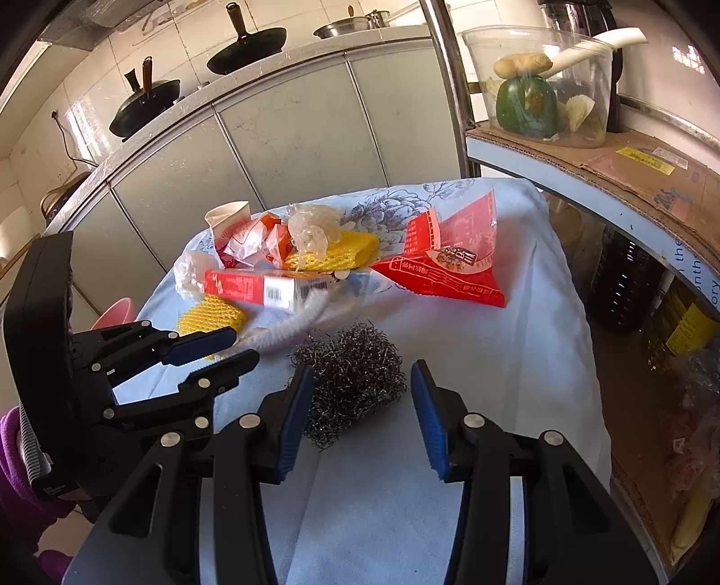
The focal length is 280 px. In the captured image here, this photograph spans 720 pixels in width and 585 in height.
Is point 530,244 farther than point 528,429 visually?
Yes

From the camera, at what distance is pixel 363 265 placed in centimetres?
24.1

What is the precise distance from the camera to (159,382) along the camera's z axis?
0.220 meters

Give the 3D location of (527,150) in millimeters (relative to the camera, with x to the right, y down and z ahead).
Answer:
(207, -176, 266)

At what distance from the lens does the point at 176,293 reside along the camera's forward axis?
33.5cm

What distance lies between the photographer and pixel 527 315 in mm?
156

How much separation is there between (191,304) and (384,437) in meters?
0.283

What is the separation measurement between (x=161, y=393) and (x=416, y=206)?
32.3cm

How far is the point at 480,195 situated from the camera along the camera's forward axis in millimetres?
247

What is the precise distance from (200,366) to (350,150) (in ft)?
2.491

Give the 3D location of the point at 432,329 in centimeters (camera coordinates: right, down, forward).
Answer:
(4.8, 2.5, 17.9)

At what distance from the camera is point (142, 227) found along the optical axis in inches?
25.57

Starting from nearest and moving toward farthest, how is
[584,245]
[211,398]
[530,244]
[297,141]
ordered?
[211,398] < [530,244] < [584,245] < [297,141]

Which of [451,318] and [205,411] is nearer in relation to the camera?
[205,411]

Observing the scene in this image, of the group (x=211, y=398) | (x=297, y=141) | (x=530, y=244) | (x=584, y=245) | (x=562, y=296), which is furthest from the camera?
(x=297, y=141)

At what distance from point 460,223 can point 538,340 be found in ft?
0.330

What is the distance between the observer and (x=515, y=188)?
0.238 meters

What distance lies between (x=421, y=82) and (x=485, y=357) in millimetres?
913

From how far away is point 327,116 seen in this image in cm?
69.0

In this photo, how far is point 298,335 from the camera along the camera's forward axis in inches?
7.24

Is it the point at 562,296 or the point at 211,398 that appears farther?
the point at 562,296

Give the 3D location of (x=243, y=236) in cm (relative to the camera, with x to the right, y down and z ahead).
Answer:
(-11.8, -5.7, 26.1)

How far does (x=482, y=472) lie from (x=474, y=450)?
0.011 metres
